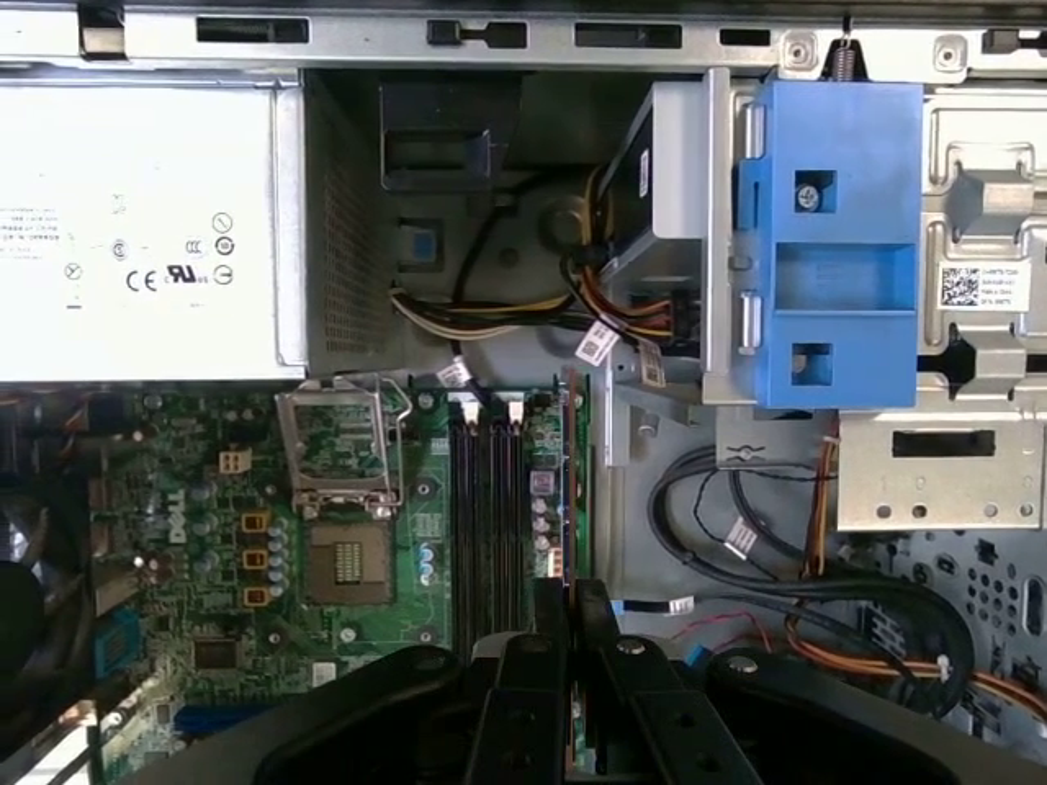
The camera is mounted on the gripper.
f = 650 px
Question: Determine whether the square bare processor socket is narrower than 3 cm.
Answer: no

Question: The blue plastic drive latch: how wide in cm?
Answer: 4.2 cm

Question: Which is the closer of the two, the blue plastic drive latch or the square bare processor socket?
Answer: the blue plastic drive latch

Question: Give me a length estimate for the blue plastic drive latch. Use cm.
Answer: 8.1 cm

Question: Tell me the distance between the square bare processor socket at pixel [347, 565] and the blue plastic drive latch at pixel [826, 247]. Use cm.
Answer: 25.5 cm

